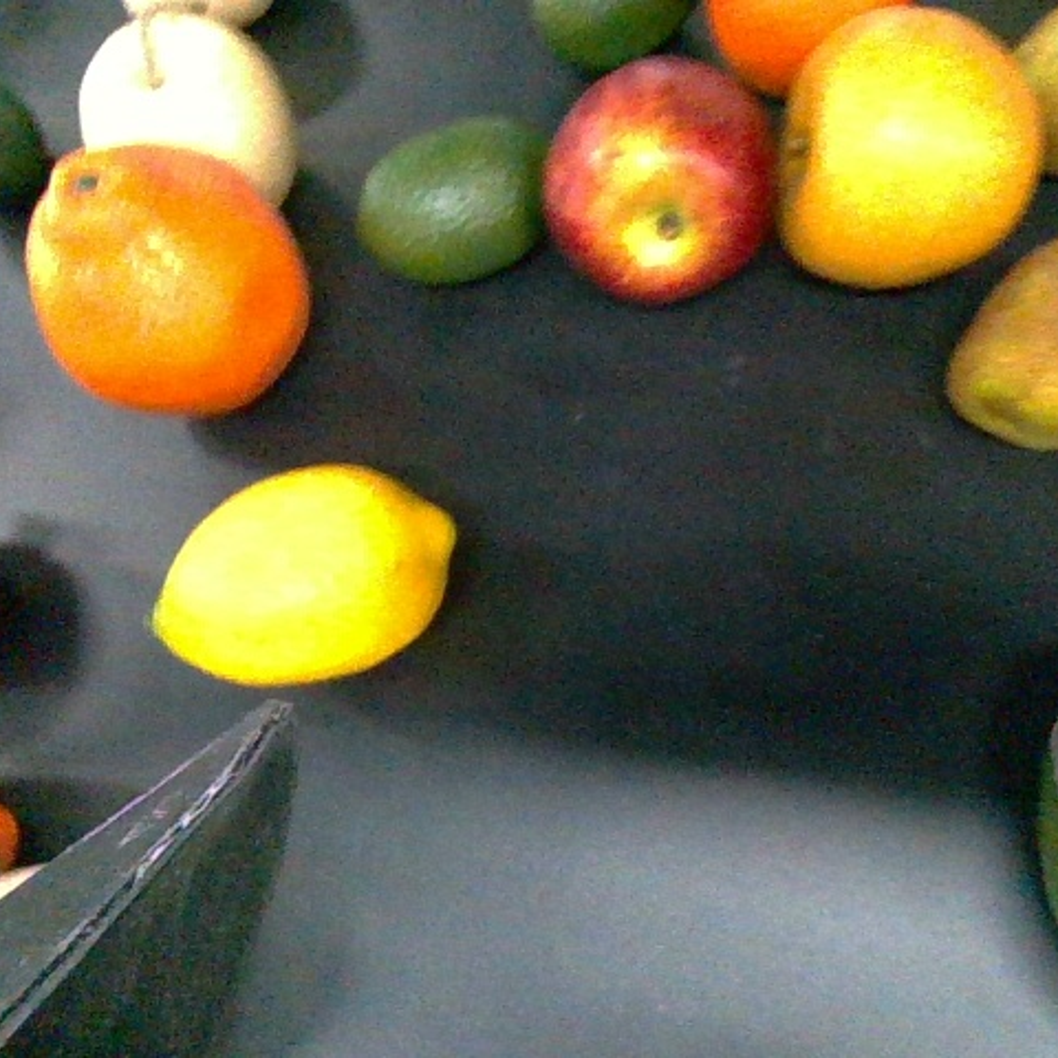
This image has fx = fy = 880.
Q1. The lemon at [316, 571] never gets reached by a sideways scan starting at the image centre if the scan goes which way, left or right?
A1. right

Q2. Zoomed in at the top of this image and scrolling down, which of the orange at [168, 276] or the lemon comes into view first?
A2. the orange

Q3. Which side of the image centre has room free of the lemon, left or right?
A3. right

